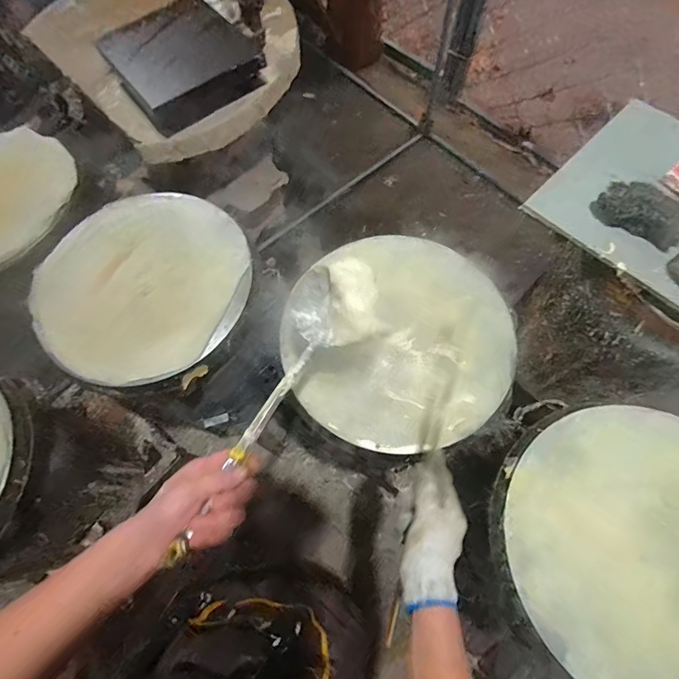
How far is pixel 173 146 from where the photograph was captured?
102.5 cm

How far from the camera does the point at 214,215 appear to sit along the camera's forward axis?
79.6 cm

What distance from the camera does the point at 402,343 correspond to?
667 millimetres

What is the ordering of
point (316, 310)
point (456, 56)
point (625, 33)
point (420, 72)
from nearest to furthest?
point (316, 310) < point (625, 33) < point (456, 56) < point (420, 72)

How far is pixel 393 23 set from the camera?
7.698 ft

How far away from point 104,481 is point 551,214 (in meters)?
1.053

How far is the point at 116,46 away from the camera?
1047 mm

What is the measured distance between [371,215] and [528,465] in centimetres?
145.0

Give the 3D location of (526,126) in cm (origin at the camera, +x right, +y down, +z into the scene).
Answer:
(96.2, -109.8, 208.0)

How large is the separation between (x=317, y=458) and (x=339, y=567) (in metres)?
0.346

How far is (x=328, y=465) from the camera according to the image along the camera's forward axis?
1390 mm

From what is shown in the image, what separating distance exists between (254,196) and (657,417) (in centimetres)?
147.5

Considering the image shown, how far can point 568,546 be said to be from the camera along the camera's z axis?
560 millimetres

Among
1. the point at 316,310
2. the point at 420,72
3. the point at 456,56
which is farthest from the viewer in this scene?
the point at 420,72

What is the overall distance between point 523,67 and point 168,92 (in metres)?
1.916

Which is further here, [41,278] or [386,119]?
[386,119]

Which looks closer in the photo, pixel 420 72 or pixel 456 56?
pixel 456 56

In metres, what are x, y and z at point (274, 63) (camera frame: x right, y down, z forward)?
(-0.178, -0.752, 1.100)

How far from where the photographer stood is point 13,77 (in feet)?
5.558

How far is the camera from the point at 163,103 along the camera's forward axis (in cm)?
93.1

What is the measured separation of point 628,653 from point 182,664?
1.716 feet

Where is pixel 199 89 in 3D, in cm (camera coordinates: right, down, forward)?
(-33.7, -60.1, 97.2)
